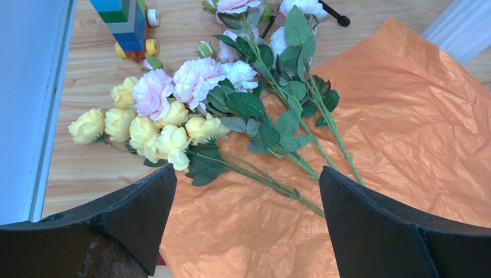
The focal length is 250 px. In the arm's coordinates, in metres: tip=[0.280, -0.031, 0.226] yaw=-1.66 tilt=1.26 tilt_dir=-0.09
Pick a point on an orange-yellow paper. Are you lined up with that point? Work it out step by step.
Orange-yellow paper: pixel (411, 114)
Spot straight below the gripper: (246, 209)
Offset right in the picture ≈ 0.253 m
Offset up in the picture ≈ 0.140 m
Picture right, in the arm's axes = (cos(yaw), sin(yaw)) = (cos(-1.66), sin(-1.66)) = (-0.089, -0.996)
Picture up, in the arm's axes = (-sin(yaw), cos(yaw)) = (0.996, -0.089)
Move = offset right · picture right + offset up · picture up = 0.253 · (-0.089, -0.996) + 0.140 · (0.996, -0.089) = (0.117, -0.264) m
Target = tip + move = (0.280, -0.031) + (0.117, -0.264) = (0.397, -0.295) m
Length of the move = √(0.117² + (-0.264)²) = 0.289 m
Lined up (within 0.02 m)? 0.289 ≥ 0.02, so no
